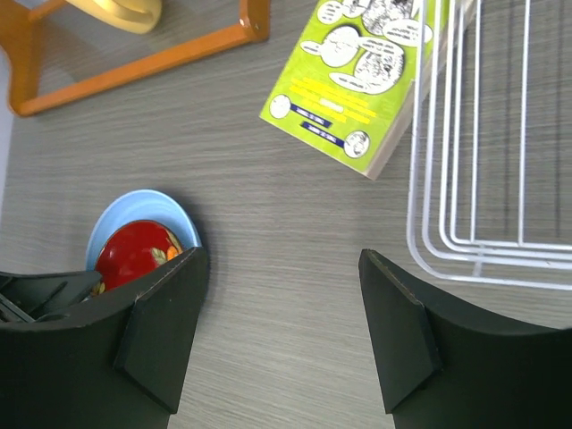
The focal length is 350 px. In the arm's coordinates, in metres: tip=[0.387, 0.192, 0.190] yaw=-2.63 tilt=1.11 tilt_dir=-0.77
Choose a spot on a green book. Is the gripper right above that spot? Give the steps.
Green book: pixel (357, 71)
Spot straight below the gripper: (384, 263)
Error right in the image ≈ -0.006 m
Error up in the image ≈ 0.158 m
Image right, in the arm's axes = (cos(yaw), sin(yaw)) = (cos(-2.63), sin(-2.63)) = (-0.872, -0.490)
Image up, in the arm's axes = (-sin(yaw), cos(yaw)) = (0.490, -0.872)
Move = error right * image right + error up * image up = -0.006 * (-0.872, -0.490) + 0.158 * (0.490, -0.872) = (0.083, -0.135) m
Target = tip + move = (0.387, 0.192) + (0.083, -0.135) = (0.470, 0.057) m
Length of the move = sqrt(0.083^2 + (-0.135)^2) = 0.158 m
Lined up (within 0.02 m)? 0.158 >= 0.02, so no
